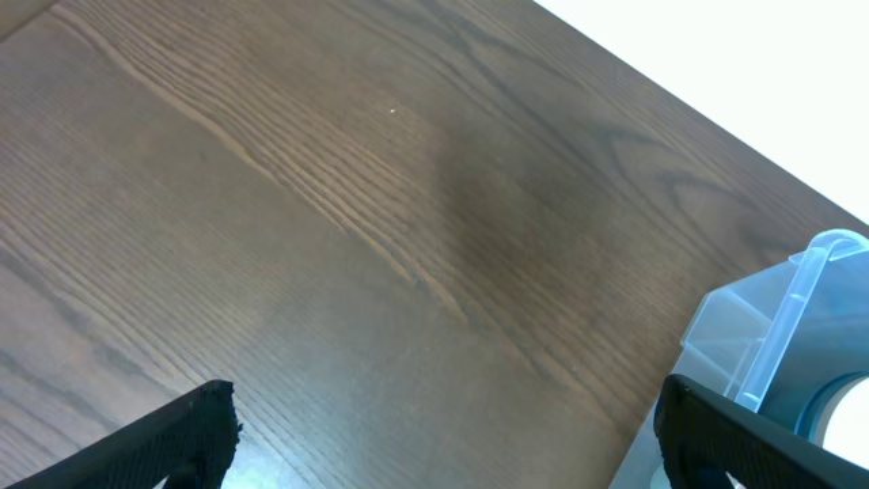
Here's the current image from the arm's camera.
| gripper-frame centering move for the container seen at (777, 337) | 9 inches right and 4 inches down |
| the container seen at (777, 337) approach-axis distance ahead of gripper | 6 inches |
